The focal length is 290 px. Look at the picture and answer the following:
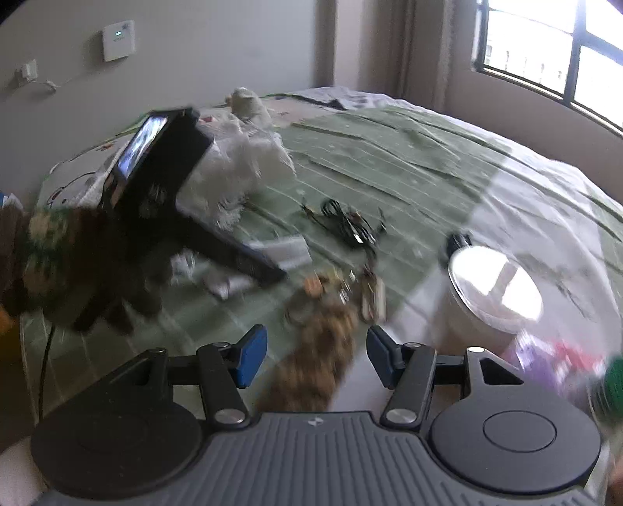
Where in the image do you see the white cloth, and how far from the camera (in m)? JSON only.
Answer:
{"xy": [290, 249], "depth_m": 0.322}

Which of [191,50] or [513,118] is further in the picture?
[513,118]

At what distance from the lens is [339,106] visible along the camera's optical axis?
3.016 ft

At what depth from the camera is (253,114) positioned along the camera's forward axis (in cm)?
70.3

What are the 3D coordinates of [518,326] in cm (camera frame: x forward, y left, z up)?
(14.5, -12.6, -3.9)

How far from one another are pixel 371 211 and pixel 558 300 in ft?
0.972

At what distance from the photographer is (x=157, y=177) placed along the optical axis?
0.490 feet

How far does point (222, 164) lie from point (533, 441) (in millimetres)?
365

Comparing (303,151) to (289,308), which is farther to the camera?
(303,151)

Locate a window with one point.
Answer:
(545, 51)

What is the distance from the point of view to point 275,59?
1.210 metres

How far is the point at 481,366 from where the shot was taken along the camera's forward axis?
7.7cm

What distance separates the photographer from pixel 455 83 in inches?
61.59

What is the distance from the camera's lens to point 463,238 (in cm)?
33.7

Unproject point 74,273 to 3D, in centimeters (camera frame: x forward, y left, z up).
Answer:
(13.6, 15.0, -0.6)

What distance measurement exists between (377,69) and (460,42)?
64.9cm

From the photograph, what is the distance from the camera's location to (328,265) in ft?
1.058

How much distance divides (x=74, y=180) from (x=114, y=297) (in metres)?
0.588

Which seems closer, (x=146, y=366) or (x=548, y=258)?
(x=146, y=366)
